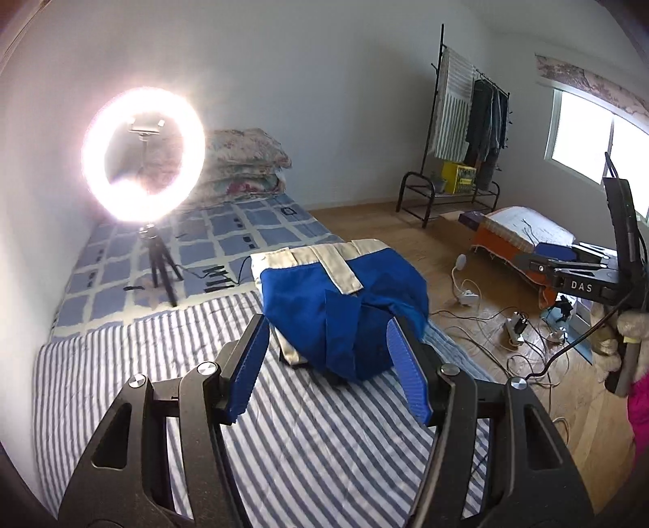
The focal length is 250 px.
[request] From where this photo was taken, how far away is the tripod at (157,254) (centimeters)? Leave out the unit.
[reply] 47.8
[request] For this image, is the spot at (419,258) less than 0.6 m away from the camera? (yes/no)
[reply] no
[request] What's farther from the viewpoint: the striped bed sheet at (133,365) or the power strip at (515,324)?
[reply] power strip
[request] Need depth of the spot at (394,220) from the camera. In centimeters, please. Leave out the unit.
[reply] 189.9
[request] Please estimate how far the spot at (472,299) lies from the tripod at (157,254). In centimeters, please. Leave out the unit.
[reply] 129.3
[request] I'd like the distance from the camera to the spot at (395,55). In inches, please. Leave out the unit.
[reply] 59.2
